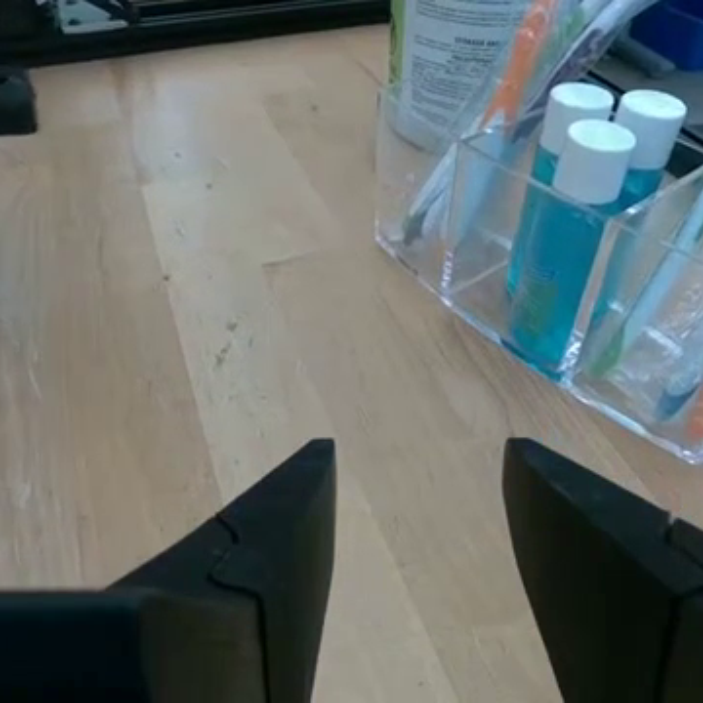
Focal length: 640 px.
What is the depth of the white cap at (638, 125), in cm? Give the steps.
Actual size ≈ 2.2 cm
Edge pixels: (616, 117), (674, 140)
Apparent size = √((674 - 616)² + (140 - 117)²) = 62 px
Distance = focal length · actual size / apparent size = 640 · 2.2 / 62 = 22.7 cm
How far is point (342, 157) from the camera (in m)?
0.392
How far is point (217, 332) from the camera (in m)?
0.280
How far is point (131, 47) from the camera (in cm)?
50.4
